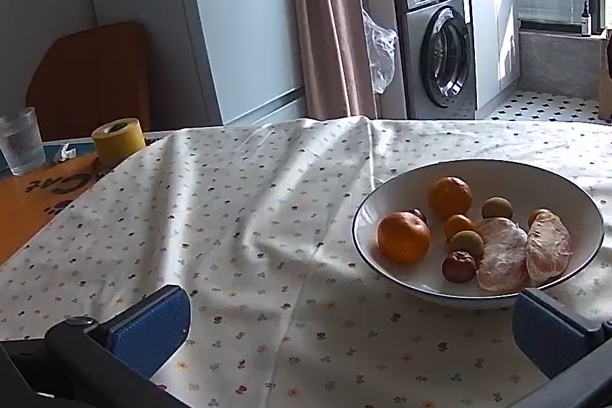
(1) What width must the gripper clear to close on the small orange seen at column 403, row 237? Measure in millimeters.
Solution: 42
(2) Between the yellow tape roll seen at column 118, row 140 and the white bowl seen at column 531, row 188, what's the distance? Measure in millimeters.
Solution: 575
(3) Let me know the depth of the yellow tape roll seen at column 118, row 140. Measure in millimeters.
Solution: 699
